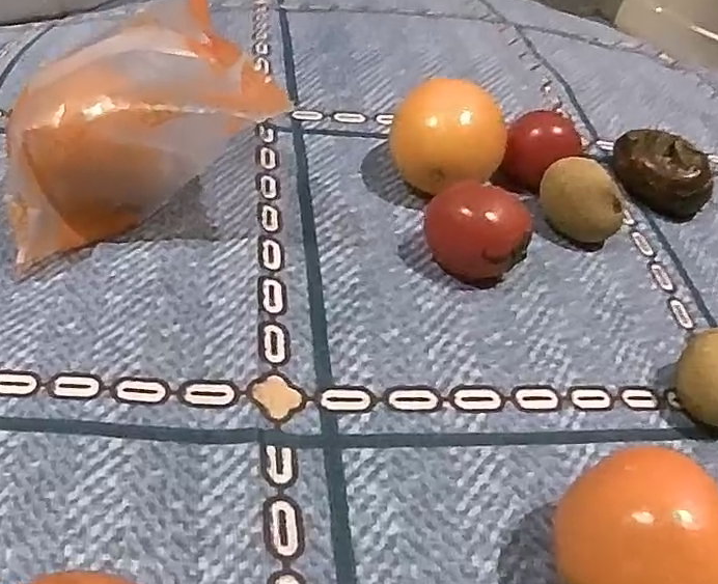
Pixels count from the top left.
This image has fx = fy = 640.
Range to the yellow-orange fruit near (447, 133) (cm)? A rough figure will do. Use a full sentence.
From the look of it, the yellow-orange fruit near (447, 133) is 19 cm from the camera.
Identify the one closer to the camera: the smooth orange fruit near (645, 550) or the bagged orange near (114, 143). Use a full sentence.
Comparing the smooth orange fruit near (645, 550) and the bagged orange near (114, 143), the smaller distance from the camera belongs to the smooth orange fruit.
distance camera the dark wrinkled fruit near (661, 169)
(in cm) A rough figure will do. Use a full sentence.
Looking through the camera, the dark wrinkled fruit near (661, 169) is about 22 cm away.
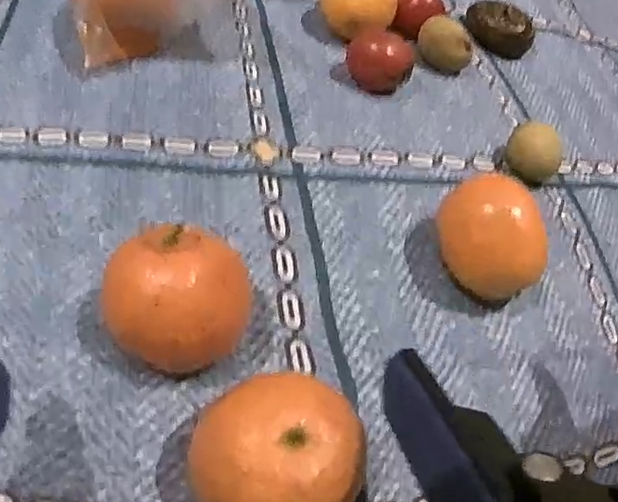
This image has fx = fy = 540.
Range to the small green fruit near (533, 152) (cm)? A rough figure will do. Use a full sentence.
From the look of it, the small green fruit near (533, 152) is 21 cm from the camera.
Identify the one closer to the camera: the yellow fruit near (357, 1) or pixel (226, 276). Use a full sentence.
Comparing the yellow fruit near (357, 1) and pixel (226, 276), the smaller distance from the camera belongs to pixel (226, 276).
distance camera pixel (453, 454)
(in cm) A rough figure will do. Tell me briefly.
Looking through the camera, pixel (453, 454) is about 9 cm away.
